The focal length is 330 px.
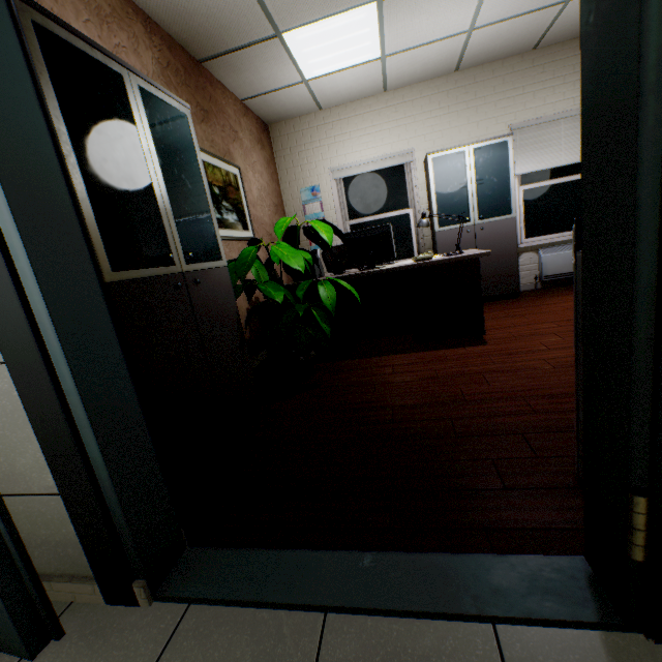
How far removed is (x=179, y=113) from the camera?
2.10 m

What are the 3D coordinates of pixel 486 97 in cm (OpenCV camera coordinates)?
(224, -336, 476)

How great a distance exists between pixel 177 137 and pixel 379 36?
2980 millimetres

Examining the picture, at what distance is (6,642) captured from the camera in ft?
3.50

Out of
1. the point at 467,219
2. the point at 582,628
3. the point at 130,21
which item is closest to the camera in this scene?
the point at 582,628

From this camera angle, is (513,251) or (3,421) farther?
(513,251)

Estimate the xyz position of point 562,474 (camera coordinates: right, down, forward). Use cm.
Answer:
(101, 63, 145)

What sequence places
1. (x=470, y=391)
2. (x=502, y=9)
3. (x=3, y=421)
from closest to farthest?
(x=3, y=421) → (x=470, y=391) → (x=502, y=9)

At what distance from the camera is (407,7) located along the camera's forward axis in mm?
3244

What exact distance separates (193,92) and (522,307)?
4509mm

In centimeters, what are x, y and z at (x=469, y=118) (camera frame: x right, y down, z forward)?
(203, -312, 486)

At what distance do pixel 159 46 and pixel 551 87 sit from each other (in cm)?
495

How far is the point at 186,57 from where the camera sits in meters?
3.27

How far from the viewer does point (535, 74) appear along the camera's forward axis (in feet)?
15.1

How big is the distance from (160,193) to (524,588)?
2.31 metres

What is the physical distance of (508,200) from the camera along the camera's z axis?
15.0ft

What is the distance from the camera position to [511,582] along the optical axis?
103 centimetres

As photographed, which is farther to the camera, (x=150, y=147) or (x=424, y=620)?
(x=150, y=147)

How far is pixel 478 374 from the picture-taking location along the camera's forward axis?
2580mm

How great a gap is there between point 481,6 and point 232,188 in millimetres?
3228

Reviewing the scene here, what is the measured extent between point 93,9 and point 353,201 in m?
3.93

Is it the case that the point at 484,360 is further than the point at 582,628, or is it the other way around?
the point at 484,360

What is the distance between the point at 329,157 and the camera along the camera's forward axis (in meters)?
5.35
